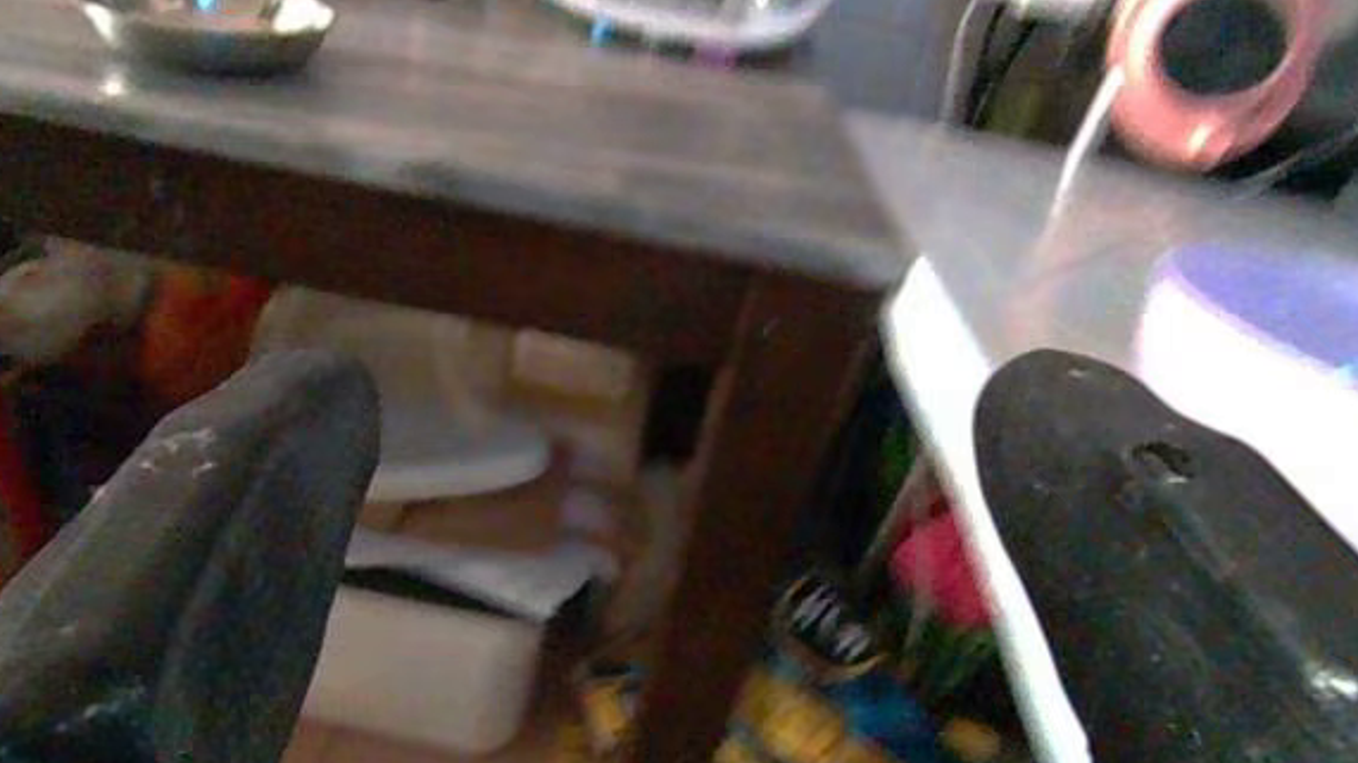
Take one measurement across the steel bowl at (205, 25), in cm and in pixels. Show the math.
True size ~ 12.2 cm
Opposite edges: (84, 12), (323, 38)
Size in pixels = sqrt((323 - 84)**2 + (38 - 12)**2) = 240 px
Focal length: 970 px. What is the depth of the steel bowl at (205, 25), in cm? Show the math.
Depth = focal length * true size / size in pixels = 970 * 12.2 / 240 = 49.3 cm
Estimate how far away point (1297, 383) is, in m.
0.224
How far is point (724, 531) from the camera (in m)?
0.557
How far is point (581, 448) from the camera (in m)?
0.987
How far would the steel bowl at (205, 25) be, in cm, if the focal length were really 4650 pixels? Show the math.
Depth = focal length * true size / size in pixels = 4650 * 12.2 / 240 = 236.4 cm
